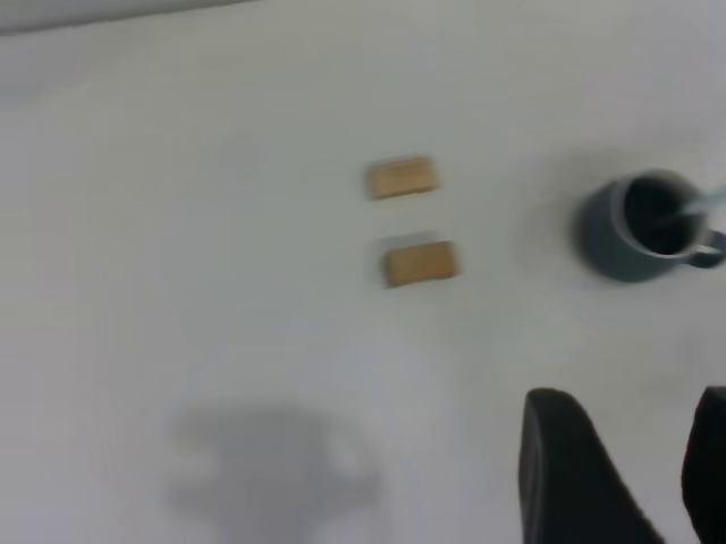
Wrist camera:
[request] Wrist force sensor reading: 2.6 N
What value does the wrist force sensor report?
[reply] The wrist force sensor reports 2.6 N.
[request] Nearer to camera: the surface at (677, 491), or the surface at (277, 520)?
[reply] the surface at (677, 491)
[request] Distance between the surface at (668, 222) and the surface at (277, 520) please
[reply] 420 millimeters
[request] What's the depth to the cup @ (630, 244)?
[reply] 589 millimeters
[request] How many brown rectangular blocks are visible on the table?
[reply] Two blocks
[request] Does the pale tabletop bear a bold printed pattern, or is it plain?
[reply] Plain, without a printed pattern
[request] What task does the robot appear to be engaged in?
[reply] The gripper appears to be hovering over a table to manipulate the objects on it.
